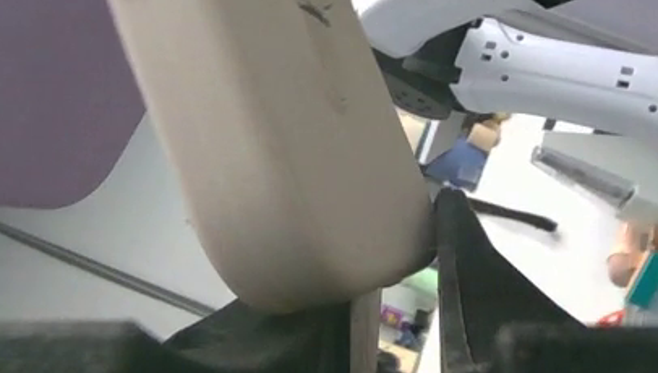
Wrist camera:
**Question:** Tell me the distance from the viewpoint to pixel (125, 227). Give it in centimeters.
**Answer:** 312.7 centimeters.

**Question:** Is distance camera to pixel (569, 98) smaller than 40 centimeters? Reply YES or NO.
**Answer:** NO.

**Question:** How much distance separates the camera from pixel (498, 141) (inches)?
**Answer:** 121.5 inches.

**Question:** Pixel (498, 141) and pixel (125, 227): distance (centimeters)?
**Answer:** 163.1 centimeters.

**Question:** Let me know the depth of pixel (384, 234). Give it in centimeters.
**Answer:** 10.0 centimeters.

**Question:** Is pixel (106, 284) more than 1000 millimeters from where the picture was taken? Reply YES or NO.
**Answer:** YES.

